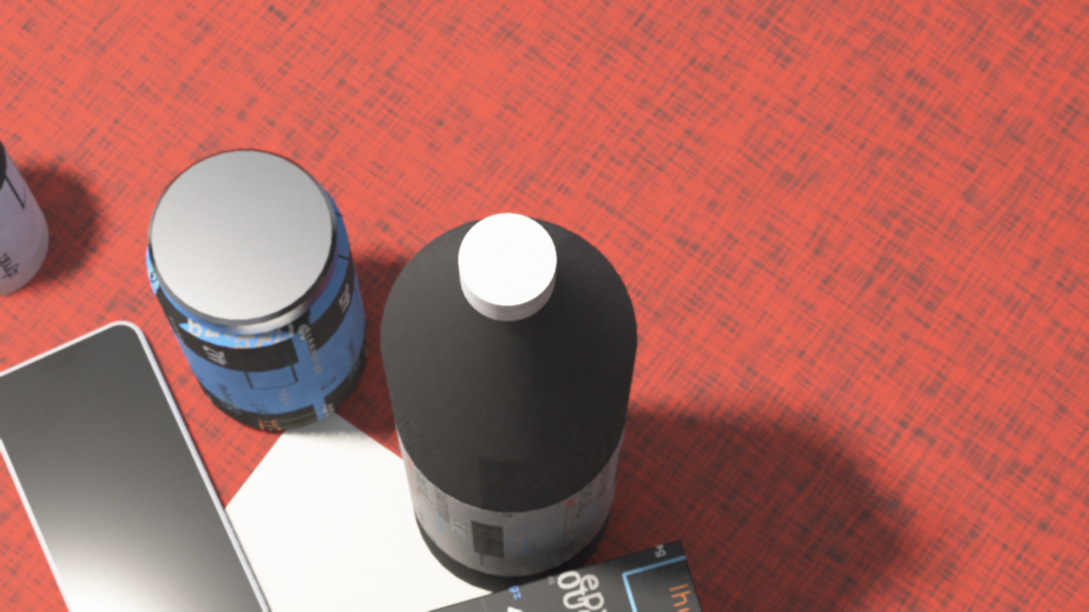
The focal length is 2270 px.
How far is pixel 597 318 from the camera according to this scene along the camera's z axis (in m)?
0.749

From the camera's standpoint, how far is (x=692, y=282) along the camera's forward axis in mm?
1029

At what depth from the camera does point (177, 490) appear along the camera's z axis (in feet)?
3.240

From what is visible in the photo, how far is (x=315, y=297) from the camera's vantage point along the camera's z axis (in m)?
0.877

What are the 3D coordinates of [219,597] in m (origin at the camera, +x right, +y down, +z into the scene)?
(-0.139, 0.125, 0.973)

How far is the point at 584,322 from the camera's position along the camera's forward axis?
0.741 m

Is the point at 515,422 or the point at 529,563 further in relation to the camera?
the point at 529,563

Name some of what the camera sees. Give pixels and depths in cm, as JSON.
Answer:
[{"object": "bottle", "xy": [510, 395], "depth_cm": 74.0}]

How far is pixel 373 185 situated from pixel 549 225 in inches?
10.87

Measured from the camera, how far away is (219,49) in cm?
106.4

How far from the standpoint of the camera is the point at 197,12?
1070mm

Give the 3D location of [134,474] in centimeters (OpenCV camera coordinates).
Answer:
(-17.9, 7.4, 99.0)

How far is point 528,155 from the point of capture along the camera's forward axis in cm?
104.8

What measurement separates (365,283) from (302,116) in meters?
0.088

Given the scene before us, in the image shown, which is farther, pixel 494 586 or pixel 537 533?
pixel 494 586

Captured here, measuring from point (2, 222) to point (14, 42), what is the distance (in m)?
0.135

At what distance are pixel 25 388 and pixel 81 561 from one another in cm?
8.3
